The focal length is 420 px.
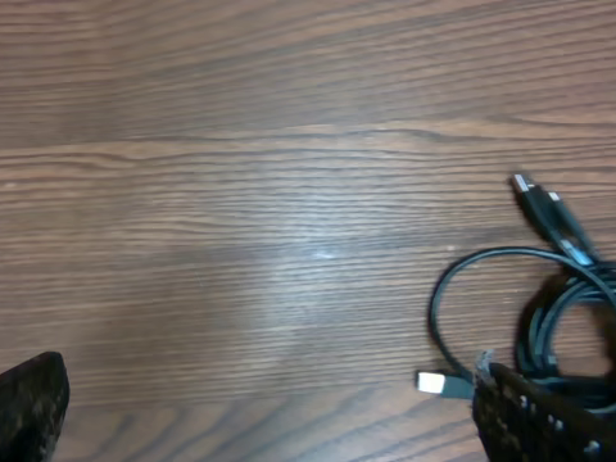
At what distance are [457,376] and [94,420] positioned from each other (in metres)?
0.210

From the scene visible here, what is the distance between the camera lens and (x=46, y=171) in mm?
240

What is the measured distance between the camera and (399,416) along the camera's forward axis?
0.253m

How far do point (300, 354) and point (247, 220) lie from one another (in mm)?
87

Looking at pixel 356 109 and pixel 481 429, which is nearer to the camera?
pixel 481 429

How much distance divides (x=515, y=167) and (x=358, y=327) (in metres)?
0.148

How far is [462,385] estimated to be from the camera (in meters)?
0.246

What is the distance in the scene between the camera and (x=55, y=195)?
23.9 centimetres

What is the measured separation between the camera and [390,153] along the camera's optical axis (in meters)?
0.272

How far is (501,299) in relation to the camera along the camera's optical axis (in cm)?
27.1

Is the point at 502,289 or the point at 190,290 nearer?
the point at 190,290

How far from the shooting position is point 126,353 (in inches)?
9.24

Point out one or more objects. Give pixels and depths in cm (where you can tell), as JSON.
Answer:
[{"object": "small silver-tipped plug", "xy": [438, 383], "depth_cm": 24.9}, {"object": "cables", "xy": [578, 315]}]

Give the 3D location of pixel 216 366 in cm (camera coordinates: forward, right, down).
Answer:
(24.1, -5.4, 7.9)

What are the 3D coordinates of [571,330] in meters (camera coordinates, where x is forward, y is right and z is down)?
(0.275, 0.166, 0.063)

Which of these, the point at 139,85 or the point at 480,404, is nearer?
the point at 480,404

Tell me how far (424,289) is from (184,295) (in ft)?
0.481

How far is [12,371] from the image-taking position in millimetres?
76
